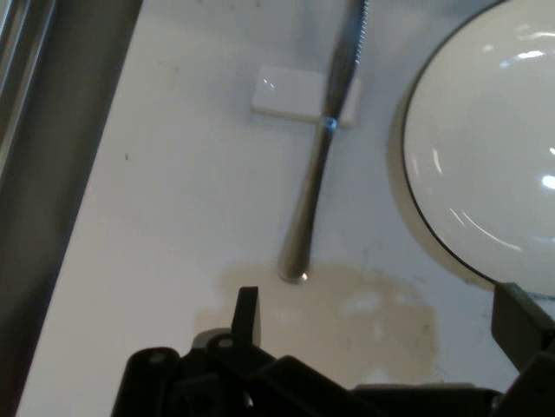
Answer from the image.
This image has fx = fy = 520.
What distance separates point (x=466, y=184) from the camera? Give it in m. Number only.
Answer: 0.342
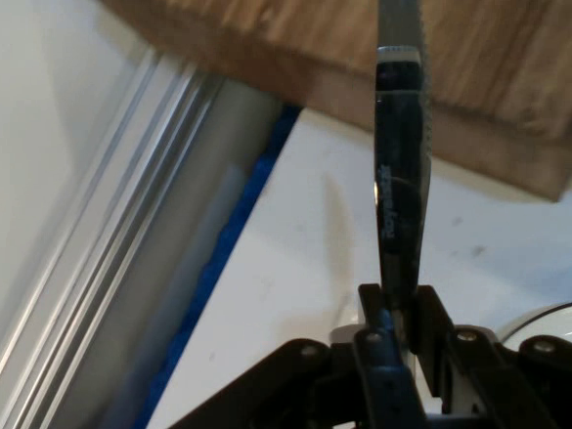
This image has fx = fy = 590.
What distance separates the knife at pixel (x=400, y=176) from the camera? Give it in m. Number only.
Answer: 0.165
